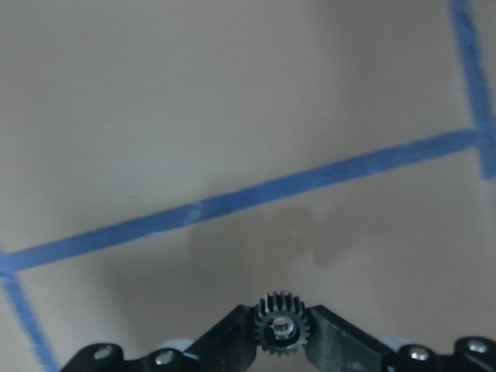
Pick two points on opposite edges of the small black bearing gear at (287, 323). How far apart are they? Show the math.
Real span ≈ 2.0 cm
Endpoints: (255, 323), (308, 323)
Apparent span = 308 - 255 = 53 px
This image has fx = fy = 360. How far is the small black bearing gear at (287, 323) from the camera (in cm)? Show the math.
Depth = focal length * real span / apparent span = 360 * 2.0 / 53 = 13.6 cm
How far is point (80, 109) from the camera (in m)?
0.164
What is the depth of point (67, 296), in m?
0.185
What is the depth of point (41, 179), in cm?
17.1
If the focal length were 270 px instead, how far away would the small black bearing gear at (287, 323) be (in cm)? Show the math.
Depth = focal length * real span / apparent span = 270 * 2.0 / 53 = 10.2 cm
